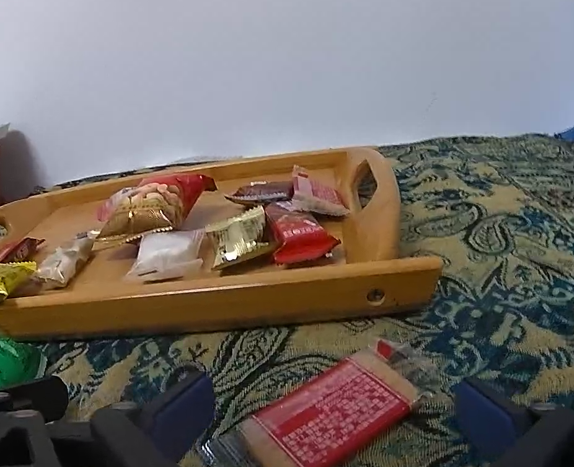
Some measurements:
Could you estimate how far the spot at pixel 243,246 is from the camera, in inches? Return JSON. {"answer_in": 10.3}
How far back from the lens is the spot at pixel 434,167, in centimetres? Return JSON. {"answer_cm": 43.8}
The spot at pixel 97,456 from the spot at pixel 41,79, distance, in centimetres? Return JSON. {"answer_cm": 77.6}
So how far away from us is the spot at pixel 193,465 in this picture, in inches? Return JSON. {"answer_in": 6.0}
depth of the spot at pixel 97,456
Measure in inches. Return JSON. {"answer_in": 3.0}
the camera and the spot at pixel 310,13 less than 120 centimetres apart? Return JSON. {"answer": true}
